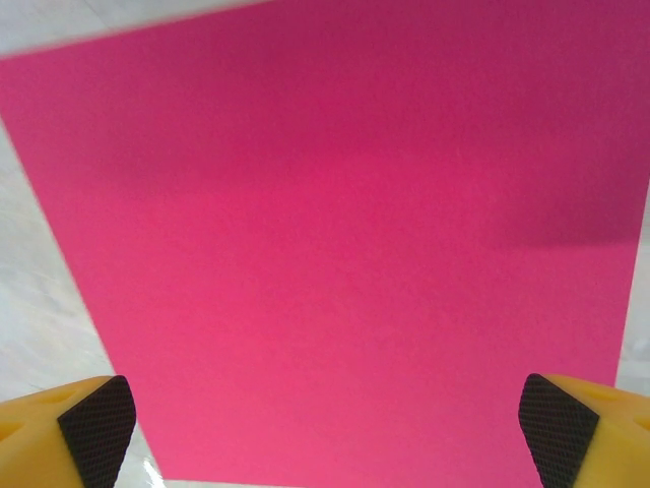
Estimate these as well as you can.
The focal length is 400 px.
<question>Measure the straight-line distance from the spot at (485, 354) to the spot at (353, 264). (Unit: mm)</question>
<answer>55 mm.</answer>
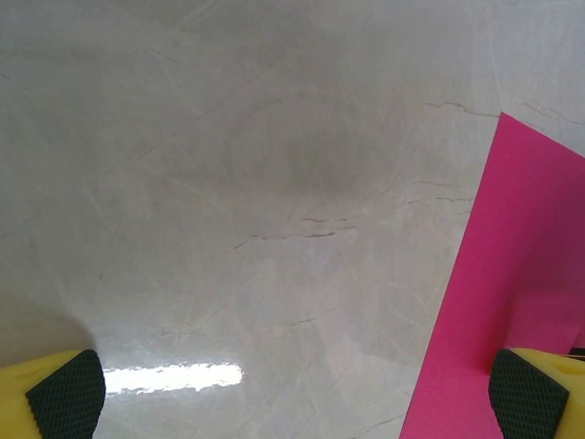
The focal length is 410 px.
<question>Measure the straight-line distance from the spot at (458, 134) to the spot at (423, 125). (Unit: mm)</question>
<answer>18 mm.</answer>
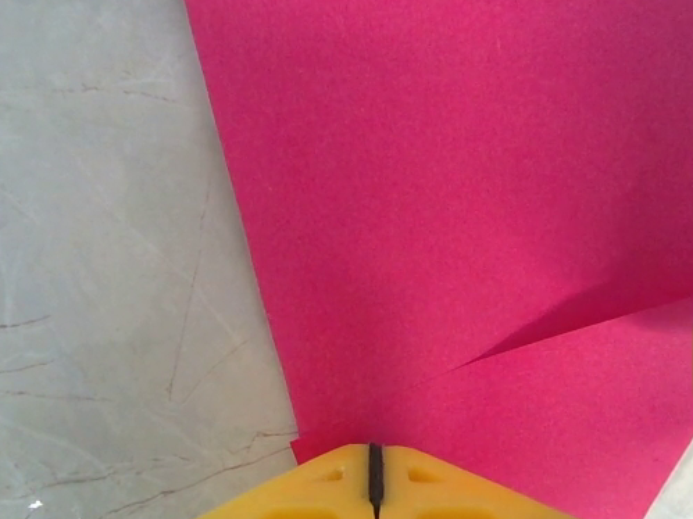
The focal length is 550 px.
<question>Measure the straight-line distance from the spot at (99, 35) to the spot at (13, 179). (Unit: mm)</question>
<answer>24 mm.</answer>
